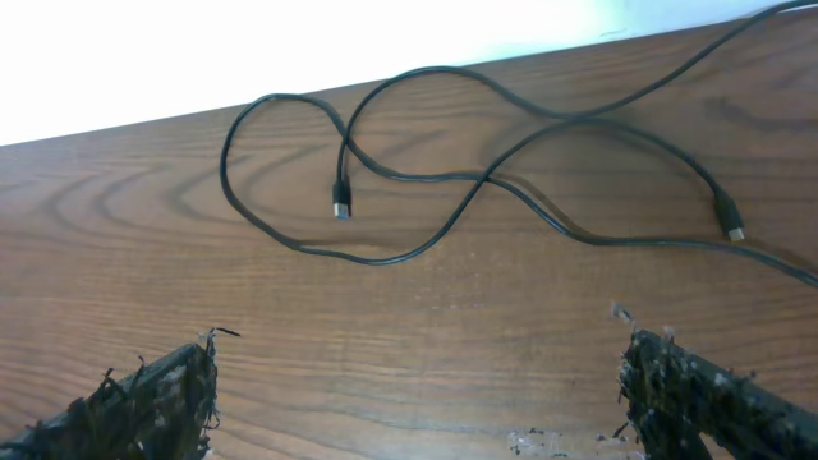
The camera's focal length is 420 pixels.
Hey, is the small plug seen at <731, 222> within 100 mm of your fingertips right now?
No.
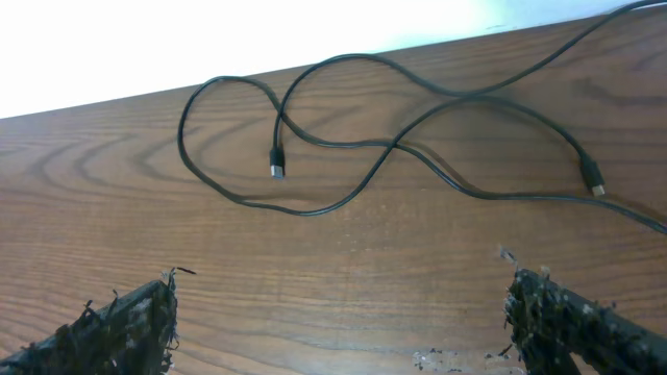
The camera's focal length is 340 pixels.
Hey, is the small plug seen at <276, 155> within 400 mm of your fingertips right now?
Yes.
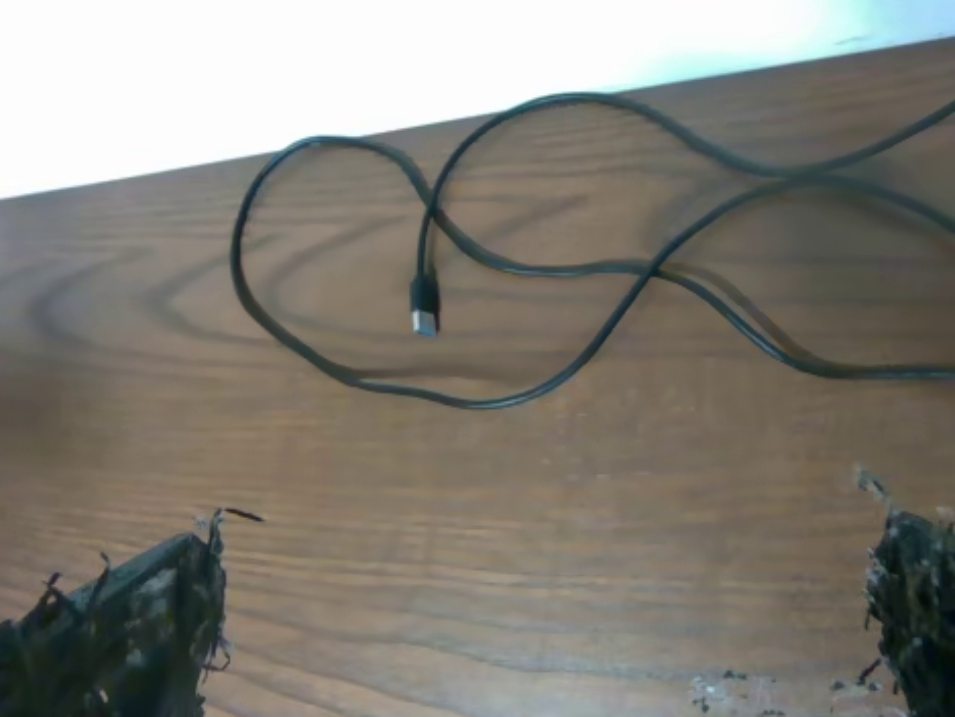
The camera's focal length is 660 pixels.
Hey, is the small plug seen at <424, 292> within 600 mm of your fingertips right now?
Yes.
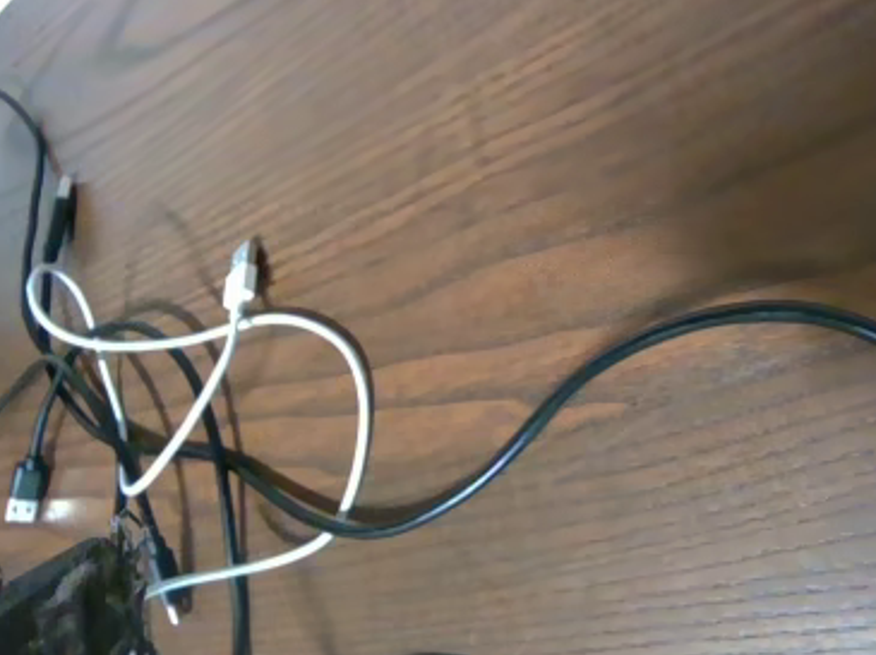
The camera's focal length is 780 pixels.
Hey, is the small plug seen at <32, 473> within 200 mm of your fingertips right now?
No.
